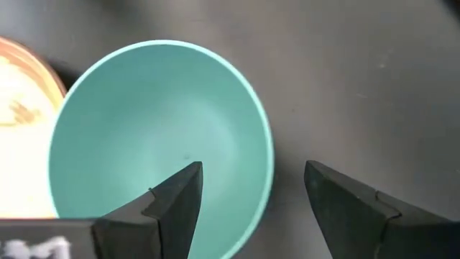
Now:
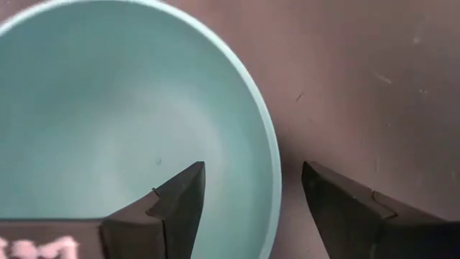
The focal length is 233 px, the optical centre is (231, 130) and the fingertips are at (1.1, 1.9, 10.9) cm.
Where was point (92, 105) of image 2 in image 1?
[143, 115]
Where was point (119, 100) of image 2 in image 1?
[163, 111]
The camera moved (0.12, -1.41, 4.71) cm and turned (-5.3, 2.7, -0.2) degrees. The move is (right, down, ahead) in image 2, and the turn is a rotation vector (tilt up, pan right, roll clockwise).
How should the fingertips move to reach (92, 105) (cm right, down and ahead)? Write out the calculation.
Match in image 1: (143, 115)
Lens distortion: small
Corrected for the turn = (143, 115) rotated by (5.3, -2.7, 0.2) degrees = (129, 92)
Parallax in x = 129 - 92 = 37 px
Pixels from centre = 129 - 231 = -102 px
Depth = (focal length · move right - pixels from centre · move ahead) / parallax = (233 · 0.12 - (-102) · 4.71) / 37 = (27.96 - (-480.42)) / 37 = 508.38 / 37 = 13.7 cm
Right of the camera = (x - centre x) · depth / focal length = (92 - 231) · 13.7 / 233 = -8.2 cm
Down from the camera = (y - centre y) · depth / focal length = (105 - 130) · 13.7 / 233 = -1.5 cm
Offset = (right, down, depth) - fingertips = (-8.2, -1.5, 13.7) - (1.1, 1.9, 10.9) = (-9.3, -3.4, 2.8) cm
Between the fingers? no
